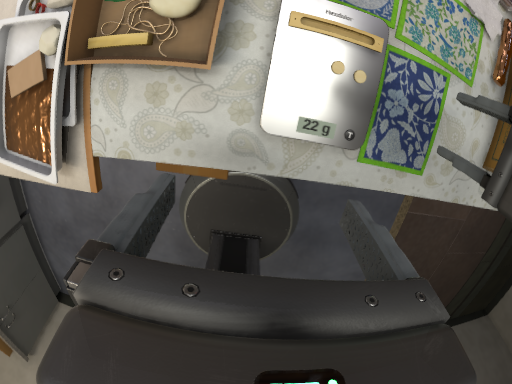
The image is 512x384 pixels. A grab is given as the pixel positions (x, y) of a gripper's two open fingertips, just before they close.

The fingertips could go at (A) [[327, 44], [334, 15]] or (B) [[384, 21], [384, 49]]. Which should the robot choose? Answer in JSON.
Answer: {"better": "A", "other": "slips"}

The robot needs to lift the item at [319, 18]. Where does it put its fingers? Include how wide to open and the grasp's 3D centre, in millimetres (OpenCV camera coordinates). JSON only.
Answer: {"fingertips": [[334, 46], [339, 17]], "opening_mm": 46, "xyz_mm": [114, -225, 277]}

